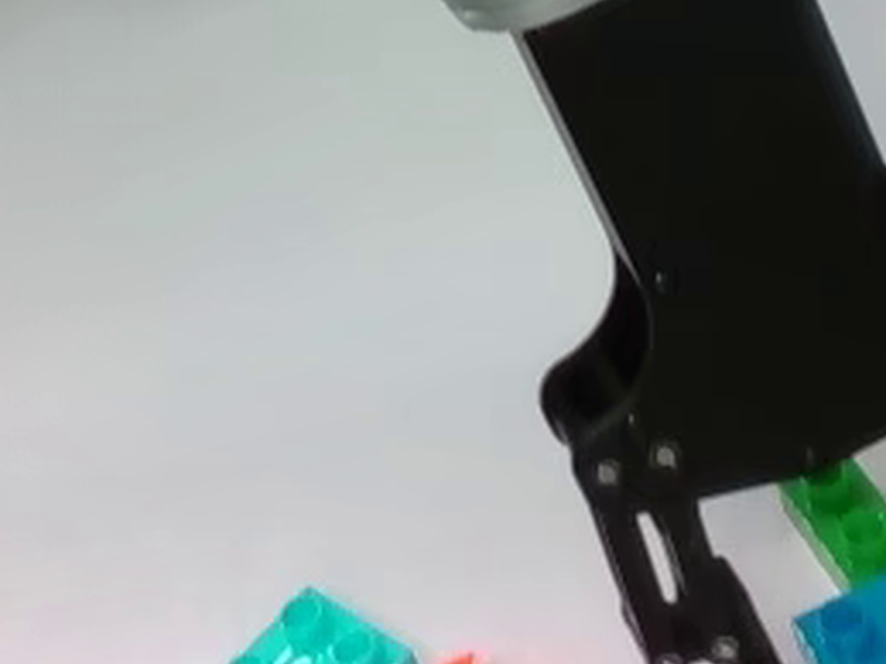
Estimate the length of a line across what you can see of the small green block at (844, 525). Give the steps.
Actual size ≈ 1.6 cm
Edge pixels: (815, 547), (885, 497)
Size in the image = sqrt((885 - 815)^2 + (547 - 497)^2) = 86 px
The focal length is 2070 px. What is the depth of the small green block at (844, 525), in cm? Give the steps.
Distance from the camera = focal length * actual size / size in the image = 2070 * 1.6 / 86 = 38.5 cm
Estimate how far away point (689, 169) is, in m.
0.285
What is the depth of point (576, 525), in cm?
41.9
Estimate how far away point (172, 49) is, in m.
0.606
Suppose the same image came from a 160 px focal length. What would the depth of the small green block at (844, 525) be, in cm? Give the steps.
Distance from the camera = focal length * actual size / size in the image = 160 * 1.6 / 86 = 3.0 cm
